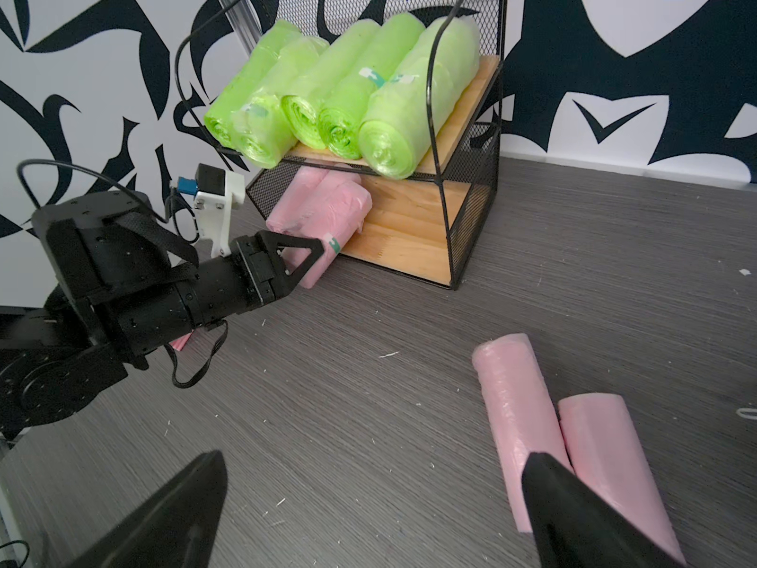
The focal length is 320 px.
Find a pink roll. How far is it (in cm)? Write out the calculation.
Pixel: (514, 391)
Edge pixels: (494, 440), (558, 423)
Apparent span = √((558 - 494)² + (440 - 423)²) = 66 px
Actual span ≈ 5.1 cm
Distance = focal length × actual span / apparent span = 320 × 5.1 / 66 = 24.7 cm
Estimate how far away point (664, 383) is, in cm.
27.9
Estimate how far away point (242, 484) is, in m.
0.336
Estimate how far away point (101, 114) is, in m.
0.474
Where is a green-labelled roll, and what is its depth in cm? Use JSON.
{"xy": [306, 95], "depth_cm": 27.4}
